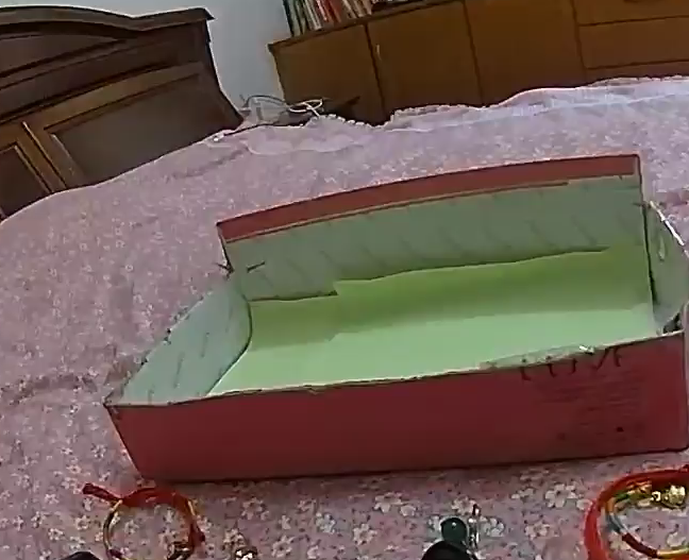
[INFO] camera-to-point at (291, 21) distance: 9 ft
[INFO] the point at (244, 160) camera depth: 4 ft
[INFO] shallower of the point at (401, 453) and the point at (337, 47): The point at (401, 453)
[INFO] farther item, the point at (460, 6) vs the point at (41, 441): The point at (460, 6)
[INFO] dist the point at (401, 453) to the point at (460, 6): 7 ft
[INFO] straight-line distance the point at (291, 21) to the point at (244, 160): 5 ft
